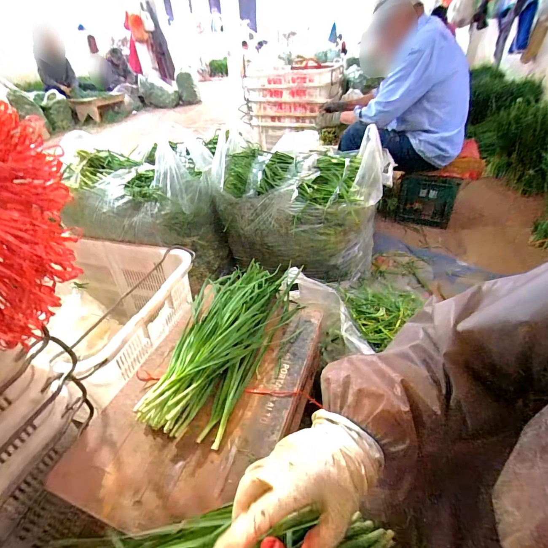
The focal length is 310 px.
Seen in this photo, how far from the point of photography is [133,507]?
0.439 m

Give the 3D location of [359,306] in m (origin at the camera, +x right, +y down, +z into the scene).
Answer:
(0.255, 0.098, 0.929)

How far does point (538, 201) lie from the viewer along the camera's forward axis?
1.805 metres

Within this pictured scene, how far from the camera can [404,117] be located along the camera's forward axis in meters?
1.473

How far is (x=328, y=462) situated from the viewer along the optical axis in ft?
0.861

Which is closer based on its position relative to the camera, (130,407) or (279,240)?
(130,407)

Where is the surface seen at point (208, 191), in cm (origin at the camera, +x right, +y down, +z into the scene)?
(-21.7, -27.5, 103.5)

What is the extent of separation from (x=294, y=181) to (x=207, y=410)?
2.461 ft

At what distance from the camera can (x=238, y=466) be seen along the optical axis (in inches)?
18.50

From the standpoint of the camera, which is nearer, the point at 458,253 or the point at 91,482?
the point at 91,482

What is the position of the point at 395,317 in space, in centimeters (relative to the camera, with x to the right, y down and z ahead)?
(33.8, 12.2, 86.5)

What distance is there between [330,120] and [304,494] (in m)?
1.811

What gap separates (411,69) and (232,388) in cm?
148.9

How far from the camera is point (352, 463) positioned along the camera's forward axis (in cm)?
26.7

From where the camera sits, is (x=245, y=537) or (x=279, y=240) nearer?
(x=245, y=537)

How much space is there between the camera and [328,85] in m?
2.477

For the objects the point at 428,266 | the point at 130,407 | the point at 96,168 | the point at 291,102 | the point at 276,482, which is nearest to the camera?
the point at 276,482

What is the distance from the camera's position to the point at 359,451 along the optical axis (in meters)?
0.272

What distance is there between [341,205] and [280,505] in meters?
0.859

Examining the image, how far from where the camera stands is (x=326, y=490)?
0.251 meters

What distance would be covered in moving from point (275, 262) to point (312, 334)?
52.0 centimetres

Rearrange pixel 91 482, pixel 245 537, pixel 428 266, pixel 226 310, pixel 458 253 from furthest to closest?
pixel 458 253 → pixel 428 266 → pixel 226 310 → pixel 91 482 → pixel 245 537

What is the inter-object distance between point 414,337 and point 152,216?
0.850 m
